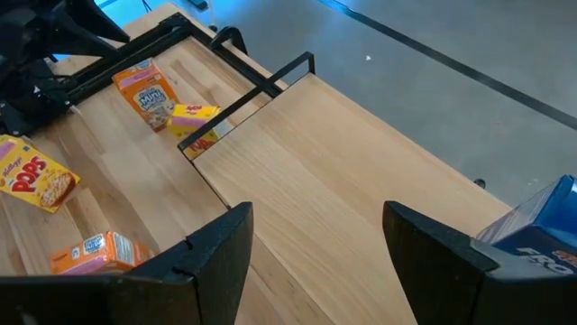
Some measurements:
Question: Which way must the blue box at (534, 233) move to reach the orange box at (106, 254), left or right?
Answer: left

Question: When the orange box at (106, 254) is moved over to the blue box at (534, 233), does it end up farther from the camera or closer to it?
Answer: closer

